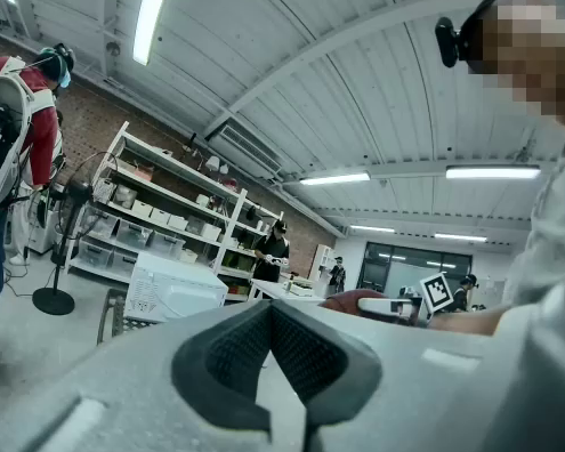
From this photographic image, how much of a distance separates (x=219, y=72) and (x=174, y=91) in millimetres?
968

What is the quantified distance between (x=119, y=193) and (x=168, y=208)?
90.2 cm

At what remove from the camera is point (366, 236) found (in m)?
5.581

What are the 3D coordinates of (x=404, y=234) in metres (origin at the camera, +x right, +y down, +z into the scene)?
(3.896, 0.299, 4.937)

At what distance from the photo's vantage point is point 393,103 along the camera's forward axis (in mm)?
1342

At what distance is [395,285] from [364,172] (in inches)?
174.15

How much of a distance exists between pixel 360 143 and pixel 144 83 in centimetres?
332.7

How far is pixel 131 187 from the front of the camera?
1.965 metres

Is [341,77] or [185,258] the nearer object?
[341,77]

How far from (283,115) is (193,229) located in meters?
1.969

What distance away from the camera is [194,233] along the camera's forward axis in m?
2.230

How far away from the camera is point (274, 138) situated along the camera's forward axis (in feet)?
8.340

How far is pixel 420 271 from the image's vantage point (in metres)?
4.442

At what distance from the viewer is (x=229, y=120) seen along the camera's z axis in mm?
2282

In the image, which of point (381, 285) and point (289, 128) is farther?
point (381, 285)

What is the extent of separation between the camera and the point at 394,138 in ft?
5.816

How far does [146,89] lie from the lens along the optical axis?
5.868ft

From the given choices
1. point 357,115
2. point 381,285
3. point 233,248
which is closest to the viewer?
point 357,115

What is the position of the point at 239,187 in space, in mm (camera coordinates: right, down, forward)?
(-855, -758, 3291)

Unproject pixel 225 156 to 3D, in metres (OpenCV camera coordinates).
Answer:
(-1.055, -1.291, 2.968)

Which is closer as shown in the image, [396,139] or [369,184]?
[396,139]

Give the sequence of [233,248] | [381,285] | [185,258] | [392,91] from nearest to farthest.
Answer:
[392,91], [185,258], [233,248], [381,285]

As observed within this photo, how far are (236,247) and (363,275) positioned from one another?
457.7 centimetres
